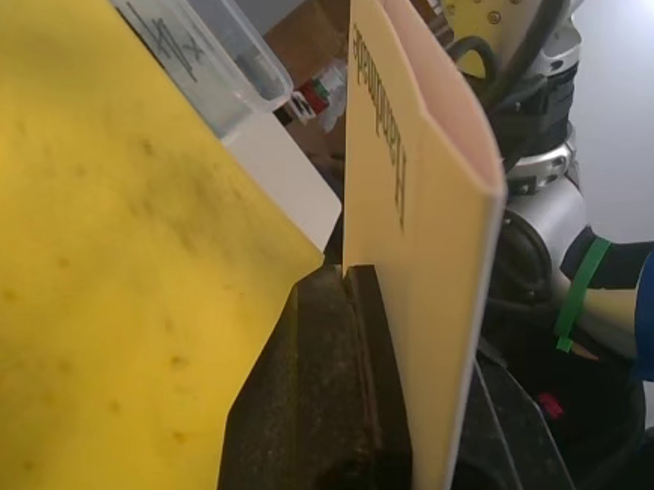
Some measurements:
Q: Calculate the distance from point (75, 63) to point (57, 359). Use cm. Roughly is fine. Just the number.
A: 18
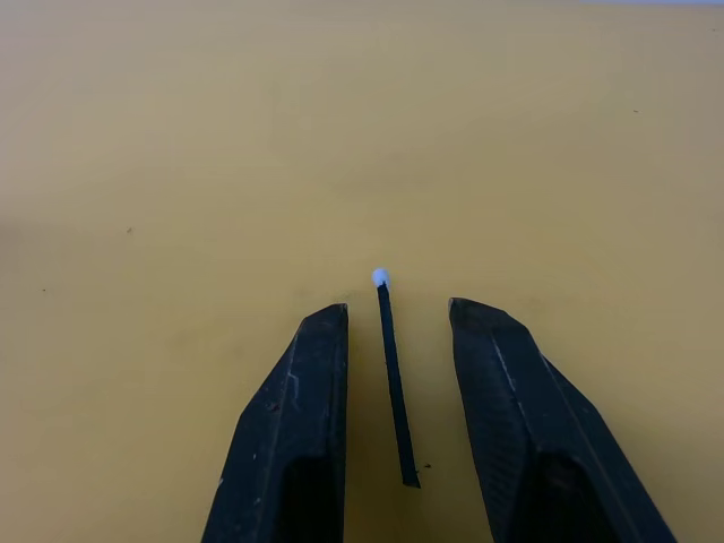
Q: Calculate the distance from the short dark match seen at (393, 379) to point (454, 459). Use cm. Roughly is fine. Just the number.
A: 2
